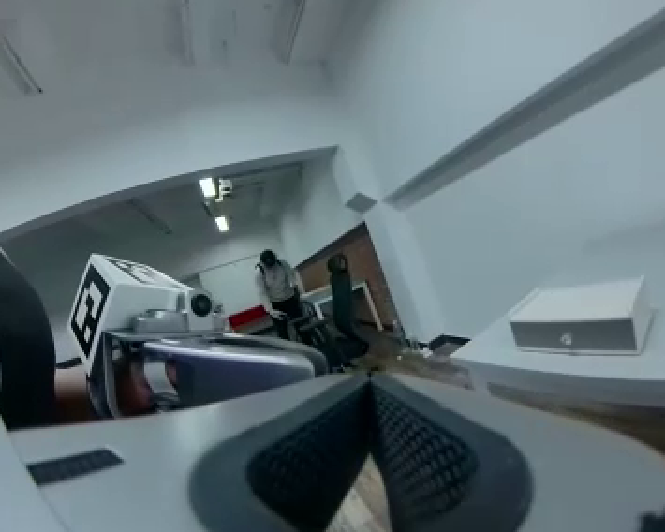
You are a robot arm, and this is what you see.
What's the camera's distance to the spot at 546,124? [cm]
96.8 centimeters

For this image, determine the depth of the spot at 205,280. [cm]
523.5 centimeters

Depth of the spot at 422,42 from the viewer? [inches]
49.9 inches

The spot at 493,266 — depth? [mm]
1571 millimeters

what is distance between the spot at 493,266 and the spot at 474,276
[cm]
19.8 centimeters

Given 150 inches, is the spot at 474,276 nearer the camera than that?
yes

